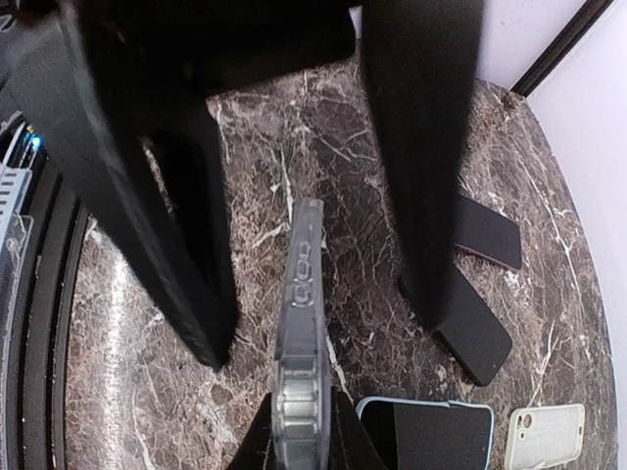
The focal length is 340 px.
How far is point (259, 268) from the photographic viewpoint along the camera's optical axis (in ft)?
0.928

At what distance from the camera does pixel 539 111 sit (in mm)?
566

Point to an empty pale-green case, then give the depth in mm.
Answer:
(546, 436), 272 mm

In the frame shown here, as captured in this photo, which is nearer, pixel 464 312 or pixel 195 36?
pixel 195 36

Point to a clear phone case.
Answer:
(302, 323)

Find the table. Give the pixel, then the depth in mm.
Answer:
(127, 372), 220 mm

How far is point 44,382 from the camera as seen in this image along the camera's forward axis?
196 mm

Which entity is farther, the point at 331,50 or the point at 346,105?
the point at 346,105

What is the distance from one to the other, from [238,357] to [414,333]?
161 mm

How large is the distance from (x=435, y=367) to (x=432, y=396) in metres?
0.027

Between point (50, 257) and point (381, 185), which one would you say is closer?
point (50, 257)

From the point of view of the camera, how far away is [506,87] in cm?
61.1

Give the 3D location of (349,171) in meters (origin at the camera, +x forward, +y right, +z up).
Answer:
(0.350, 0.048, 0.068)

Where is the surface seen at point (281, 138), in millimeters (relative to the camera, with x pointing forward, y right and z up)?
(347, -24, 104)

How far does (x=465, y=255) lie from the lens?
0.346 m

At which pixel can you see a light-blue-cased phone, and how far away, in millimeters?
[426,436], 243 millimeters

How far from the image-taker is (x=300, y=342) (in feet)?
0.222

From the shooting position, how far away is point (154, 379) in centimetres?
22.4

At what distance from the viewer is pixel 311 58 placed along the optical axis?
90 millimetres

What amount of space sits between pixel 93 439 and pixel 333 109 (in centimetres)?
41.6

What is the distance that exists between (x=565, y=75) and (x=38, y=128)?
79.2cm
